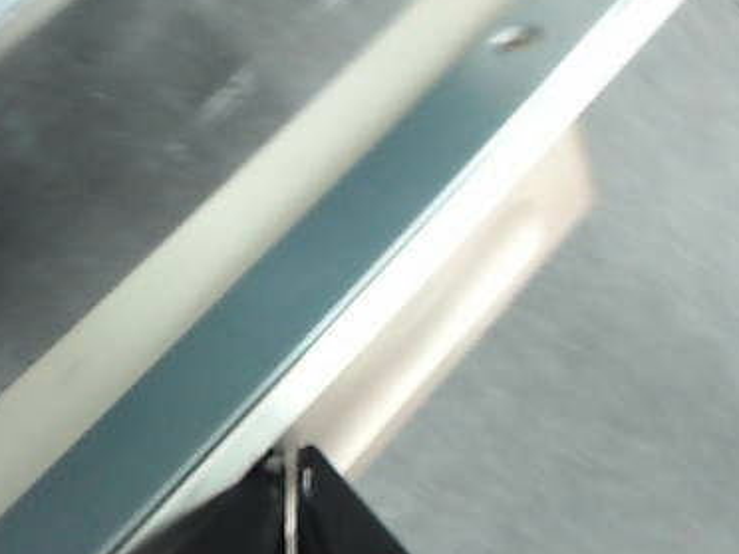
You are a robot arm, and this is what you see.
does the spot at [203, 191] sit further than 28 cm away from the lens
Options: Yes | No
No
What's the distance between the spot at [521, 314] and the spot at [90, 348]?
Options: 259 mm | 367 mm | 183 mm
183 mm
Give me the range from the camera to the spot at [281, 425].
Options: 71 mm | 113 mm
113 mm
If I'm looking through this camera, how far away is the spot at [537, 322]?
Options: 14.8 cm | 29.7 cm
29.7 cm
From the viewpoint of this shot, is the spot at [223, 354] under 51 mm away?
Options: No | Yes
No
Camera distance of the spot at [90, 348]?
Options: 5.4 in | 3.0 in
5.4 in
